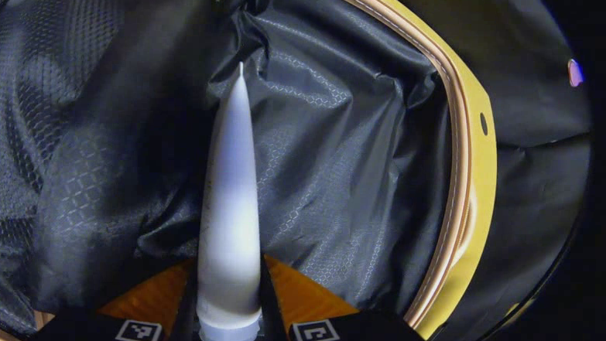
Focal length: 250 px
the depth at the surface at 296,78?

18.1 cm

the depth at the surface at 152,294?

8.1 cm

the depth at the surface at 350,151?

19.6 cm

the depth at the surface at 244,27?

14.9 cm

